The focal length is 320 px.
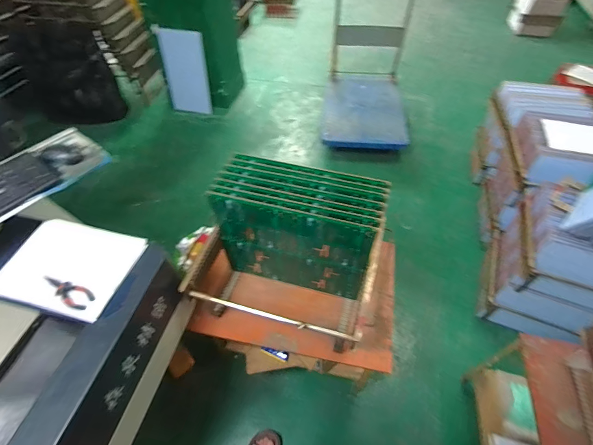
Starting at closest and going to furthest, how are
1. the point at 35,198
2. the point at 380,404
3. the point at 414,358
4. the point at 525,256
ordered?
the point at 35,198
the point at 525,256
the point at 380,404
the point at 414,358

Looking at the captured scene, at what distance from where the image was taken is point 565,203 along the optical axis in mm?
1183

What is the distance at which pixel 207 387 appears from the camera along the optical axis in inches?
52.54

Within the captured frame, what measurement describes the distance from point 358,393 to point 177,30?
101.19 inches

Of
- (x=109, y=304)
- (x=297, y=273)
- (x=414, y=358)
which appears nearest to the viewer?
(x=109, y=304)

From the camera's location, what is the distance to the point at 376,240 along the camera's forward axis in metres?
0.932

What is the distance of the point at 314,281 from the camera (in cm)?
103.7

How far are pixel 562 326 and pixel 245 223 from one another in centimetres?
123.8

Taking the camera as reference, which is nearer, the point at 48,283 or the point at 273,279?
the point at 48,283

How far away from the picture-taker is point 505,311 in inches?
53.80

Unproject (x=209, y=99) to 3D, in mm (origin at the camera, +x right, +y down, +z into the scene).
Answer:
(-728, -1031, 2634)

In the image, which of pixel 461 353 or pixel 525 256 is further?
pixel 461 353

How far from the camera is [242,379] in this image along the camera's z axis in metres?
1.361

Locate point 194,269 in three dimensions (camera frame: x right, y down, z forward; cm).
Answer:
(-29.0, 13.4, 89.4)

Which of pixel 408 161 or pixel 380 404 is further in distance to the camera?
pixel 408 161

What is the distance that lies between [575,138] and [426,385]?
122.7cm

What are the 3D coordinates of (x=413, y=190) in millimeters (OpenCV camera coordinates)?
(740, -203, 2002)

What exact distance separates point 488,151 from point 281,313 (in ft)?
5.706

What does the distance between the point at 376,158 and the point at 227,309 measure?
1.702 metres

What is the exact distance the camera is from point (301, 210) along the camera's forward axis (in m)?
0.812

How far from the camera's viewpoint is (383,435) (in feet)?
4.135

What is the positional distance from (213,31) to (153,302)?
218.8 cm

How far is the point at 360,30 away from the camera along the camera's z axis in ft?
7.591
